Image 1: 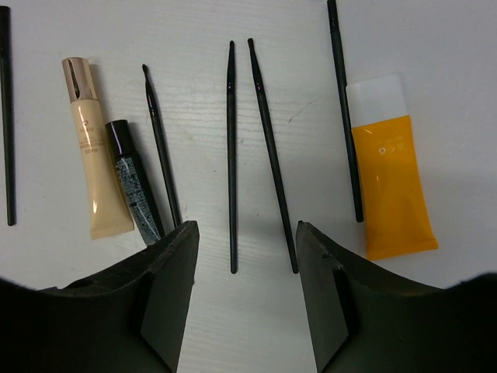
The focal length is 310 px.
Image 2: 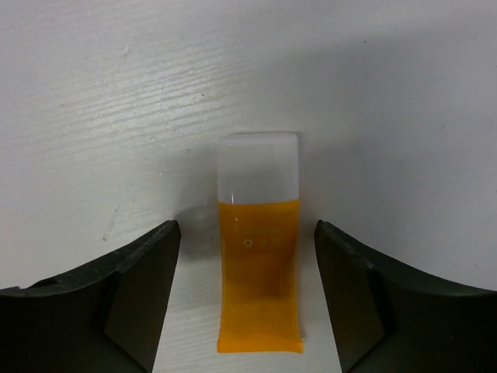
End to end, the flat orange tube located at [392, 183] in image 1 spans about 11.3 centimetres.
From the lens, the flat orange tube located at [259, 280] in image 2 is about 14.0 centimetres away.
